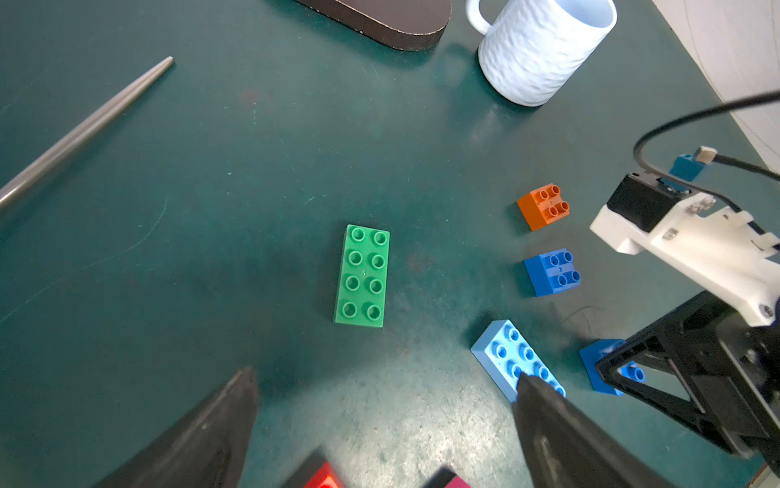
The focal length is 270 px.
Which side of centre would the mug appear on in a copy of this photo wrongly mirrored left-to-right once, right or left?
Answer: Left
In the camera image, which way does the gripper travel when it goes straight from the mug over to the green brick at (364, 255): left or right?
Answer: Left
If the photo is revealed on screen with an upward wipe, which of the mug or the green brick at (364, 255) shows up first?
Answer: The green brick
Suppose the image is a map with north at the bottom. Is the mug north of the green brick at (364, 255)?
Answer: No
